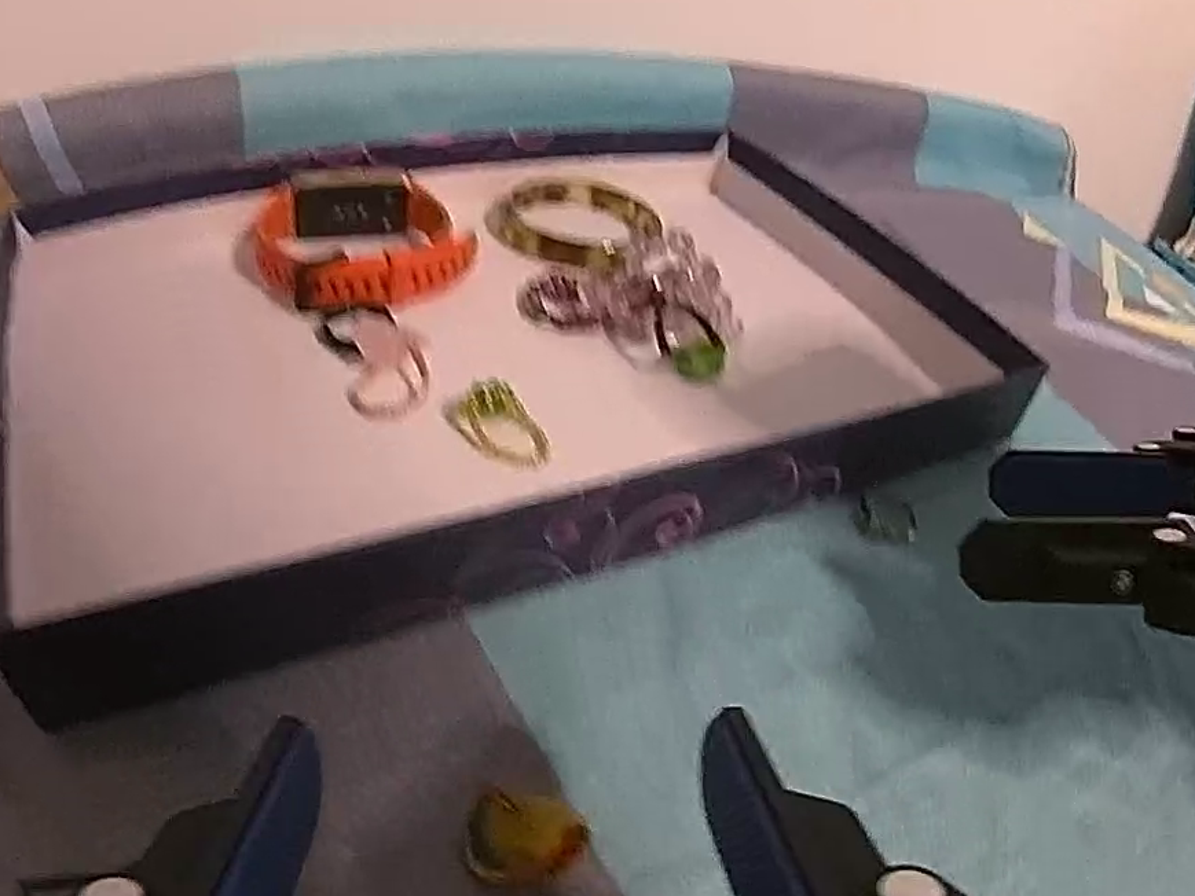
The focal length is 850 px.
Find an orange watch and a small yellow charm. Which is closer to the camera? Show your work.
Orange watch: at (332, 202), depth ~ 27.5 cm
Small yellow charm: at (521, 841), depth ~ 13.6 cm
Compare the depths: 13.6 < 27.5
Closer to the camera: small yellow charm
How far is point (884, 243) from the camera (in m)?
0.284
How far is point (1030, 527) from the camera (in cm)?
15.7
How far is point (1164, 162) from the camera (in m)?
0.637
